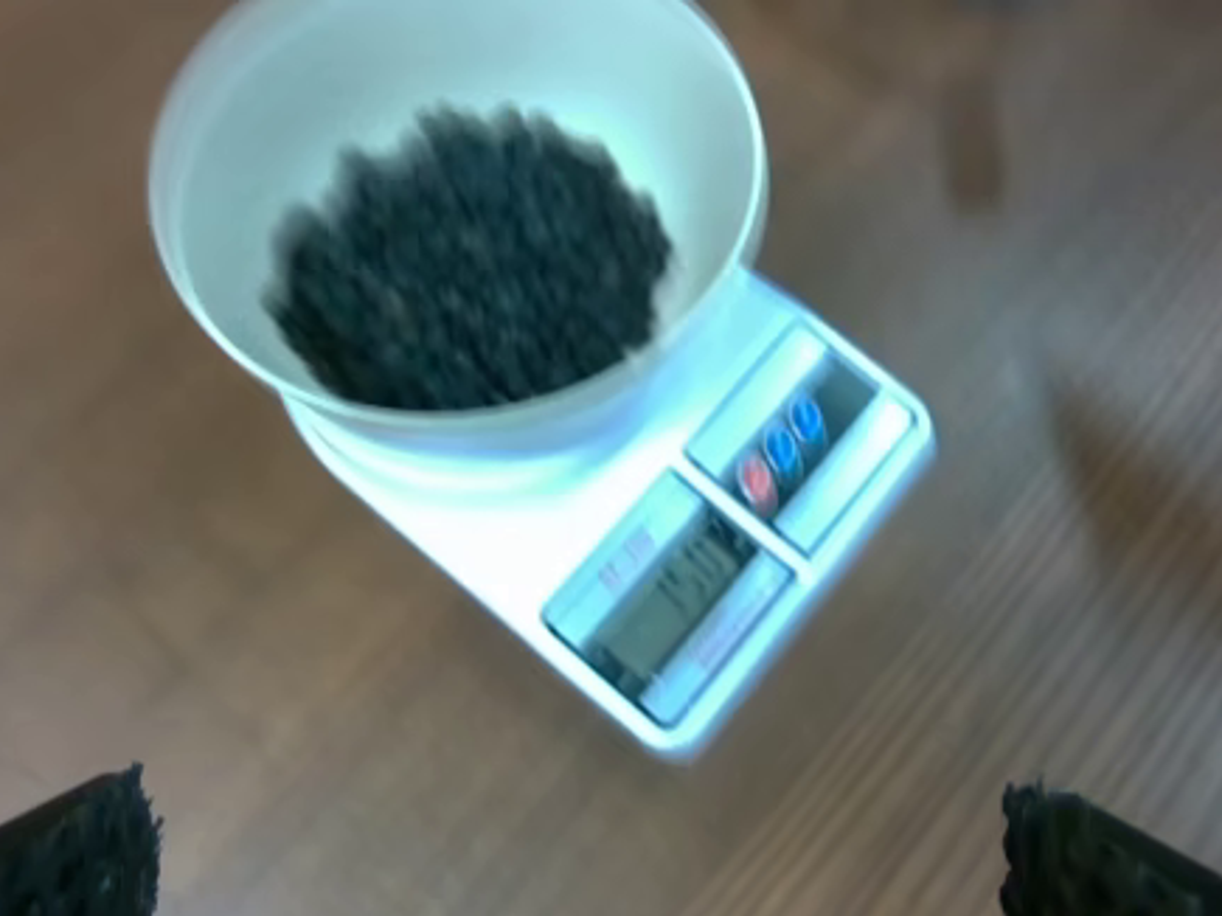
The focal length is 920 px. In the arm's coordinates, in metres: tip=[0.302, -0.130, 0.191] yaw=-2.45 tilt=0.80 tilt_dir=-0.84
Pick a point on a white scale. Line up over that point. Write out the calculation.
White scale: pixel (650, 549)
Going straight down, the gripper lands at: (621, 833)
Offset right in the image: about 0.009 m
Offset up in the image: about 0.087 m
Image right, in the arm's axes = (cos(yaw), sin(yaw)) = (cos(-2.45), sin(-2.45)) = (-0.770, -0.638)
Image up, in the arm's axes = (-sin(yaw), cos(yaw)) = (0.638, -0.770)
Move = offset right * image right + offset up * image up = 0.009 * (-0.770, -0.638) + 0.087 * (0.638, -0.770) = (0.049, -0.073) m
Target = tip + move = (0.302, -0.130) + (0.049, -0.073) = (0.351, -0.203) m
Distance to move = sqrt(0.049^2 + (-0.073)^2) = 0.088 m
Lined up already (within 0.02 m)? 0.088 >= 0.02, so no
